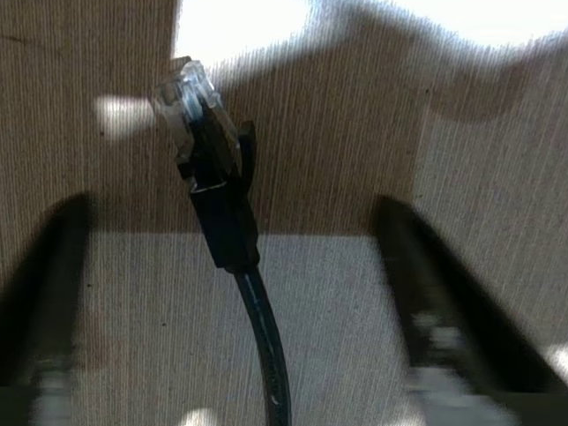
Looking through the camera, the surface at (116, 401) is about 156 mm away.
Looking through the camera, the surface at (164, 108) is about 116 mm away.
Looking through the camera, the surface at (549, 124) is about 141 mm away.
